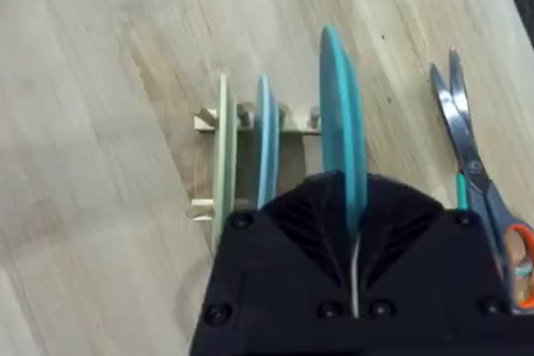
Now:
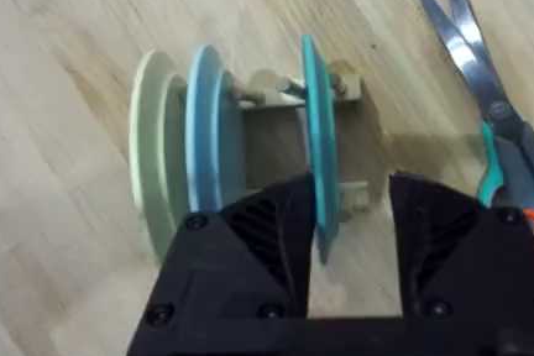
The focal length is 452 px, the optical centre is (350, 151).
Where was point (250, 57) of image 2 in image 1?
[293, 86]
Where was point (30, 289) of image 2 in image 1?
[44, 243]
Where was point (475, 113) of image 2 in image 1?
[454, 166]
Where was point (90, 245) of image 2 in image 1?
[115, 212]
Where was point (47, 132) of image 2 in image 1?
[103, 108]
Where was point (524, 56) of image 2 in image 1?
[495, 133]
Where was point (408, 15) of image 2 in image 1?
[419, 84]
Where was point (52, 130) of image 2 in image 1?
[108, 107]
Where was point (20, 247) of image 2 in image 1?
[46, 203]
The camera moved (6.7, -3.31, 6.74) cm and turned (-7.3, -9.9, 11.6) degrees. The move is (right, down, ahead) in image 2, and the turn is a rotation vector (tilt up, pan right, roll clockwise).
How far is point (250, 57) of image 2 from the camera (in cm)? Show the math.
Match in image 1: (293, 86)
Lens distortion: small
Without the rotation = (293, 86) rotated by (7.3, 9.9, -11.6) degrees = (353, 32)
Parallax in x = 353 - 250 = 103 px
Pixels from centre = 353 - 350 = 3 px
Depth = (focal length * move right - pixels from centre * move ahead) / parallax = (452 * 6.7 - 3 * 6.74) / 103 = (3028.4 - 20.22) / 103 = 3008.18 / 103 = 29.2 cm
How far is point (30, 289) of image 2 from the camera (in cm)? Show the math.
Match in image 1: (44, 243)
Lens distortion: small
Without the rotation = (44, 243) rotated by (7.3, 9.9, -11.6) degrees = (168, 224)
Parallax in x = 168 - 30 = 138 px
Pixels from centre = 168 - 350 = -182 px
Depth = (focal length * move right - pixels from centre * move ahead) / parallax = (452 * 6.7 - (-182) * 6.74) / 138 = (3028.4 - (-1226.68)) / 138 = 4255.08 / 138 = 30.8 cm
